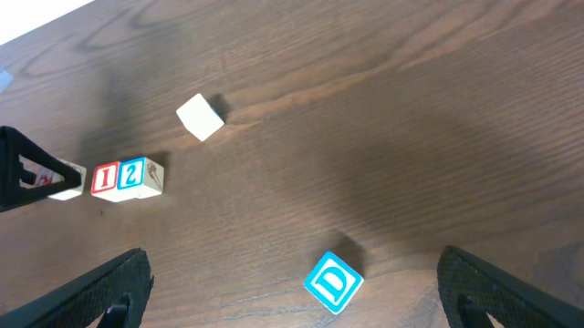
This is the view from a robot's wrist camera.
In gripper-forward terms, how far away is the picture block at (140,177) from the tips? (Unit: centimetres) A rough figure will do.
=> around 17 cm
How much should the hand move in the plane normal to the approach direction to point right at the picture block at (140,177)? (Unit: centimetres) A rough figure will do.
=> 14 cm to the left / 6 cm down
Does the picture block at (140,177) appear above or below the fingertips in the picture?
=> above
